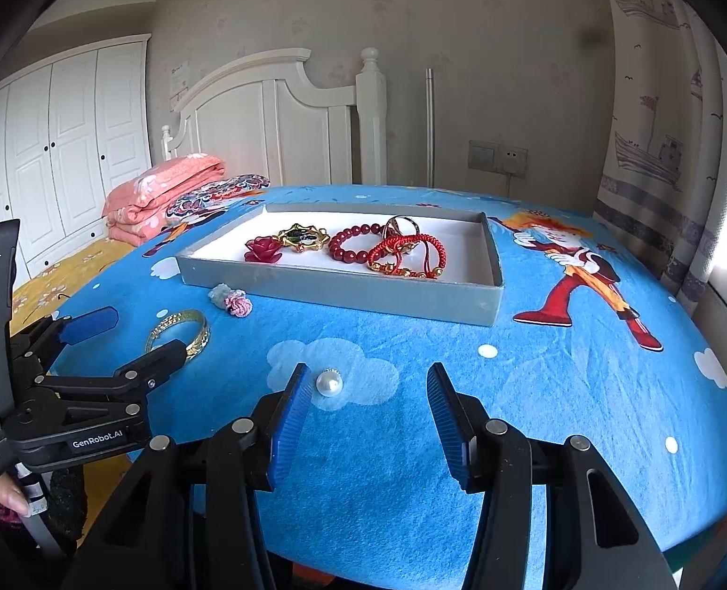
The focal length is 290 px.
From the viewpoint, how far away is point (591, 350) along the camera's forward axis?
0.15 meters

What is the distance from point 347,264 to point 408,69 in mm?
806

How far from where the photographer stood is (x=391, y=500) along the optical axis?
3.80 inches

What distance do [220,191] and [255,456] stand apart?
0.88 m

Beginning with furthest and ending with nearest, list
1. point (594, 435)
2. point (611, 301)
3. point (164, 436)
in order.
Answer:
point (611, 301) → point (594, 435) → point (164, 436)

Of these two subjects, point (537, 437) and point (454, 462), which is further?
point (537, 437)

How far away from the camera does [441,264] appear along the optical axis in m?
0.23

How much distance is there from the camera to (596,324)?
0.583 feet

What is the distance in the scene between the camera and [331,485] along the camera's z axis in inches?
4.10

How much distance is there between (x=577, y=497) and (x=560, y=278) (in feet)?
0.83

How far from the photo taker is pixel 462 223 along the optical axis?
312 mm

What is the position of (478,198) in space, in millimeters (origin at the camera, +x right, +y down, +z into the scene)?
(215, -183, 496)

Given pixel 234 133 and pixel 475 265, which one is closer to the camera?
pixel 475 265

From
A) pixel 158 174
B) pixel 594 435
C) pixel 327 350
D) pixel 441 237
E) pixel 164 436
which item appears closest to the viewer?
pixel 164 436

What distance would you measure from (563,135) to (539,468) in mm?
875

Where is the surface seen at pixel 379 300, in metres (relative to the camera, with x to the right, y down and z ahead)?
(0.011, 0.004, 0.198)

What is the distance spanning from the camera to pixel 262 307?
0.22m

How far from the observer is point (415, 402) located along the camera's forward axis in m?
0.14

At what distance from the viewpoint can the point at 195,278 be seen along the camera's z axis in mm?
249

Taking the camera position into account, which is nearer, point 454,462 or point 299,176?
point 454,462

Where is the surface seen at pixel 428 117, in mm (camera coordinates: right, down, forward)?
(175, -489, 676)

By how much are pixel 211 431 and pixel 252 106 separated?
1.26 metres

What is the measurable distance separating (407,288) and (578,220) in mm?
456
